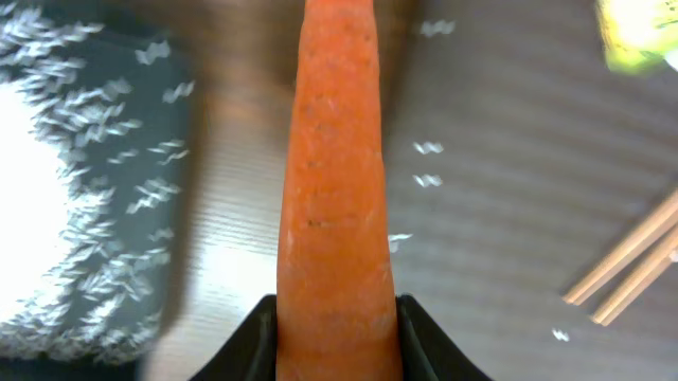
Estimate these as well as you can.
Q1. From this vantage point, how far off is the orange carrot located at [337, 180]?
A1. 73 mm.

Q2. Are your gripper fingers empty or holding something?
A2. Holding something

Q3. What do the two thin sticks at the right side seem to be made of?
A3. They seem to be made of wood.

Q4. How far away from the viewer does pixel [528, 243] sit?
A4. 206 mm.

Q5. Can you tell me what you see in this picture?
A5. A carrot is held up close between dark gripper fingers above a table with scattered white grains, a dark tray covered in more grains at the left, and a pair of wooden sticks at the right.

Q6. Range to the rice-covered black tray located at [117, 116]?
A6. 159 mm.

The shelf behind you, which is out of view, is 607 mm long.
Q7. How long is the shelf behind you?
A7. 607 mm

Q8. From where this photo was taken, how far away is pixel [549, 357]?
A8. 228 mm.

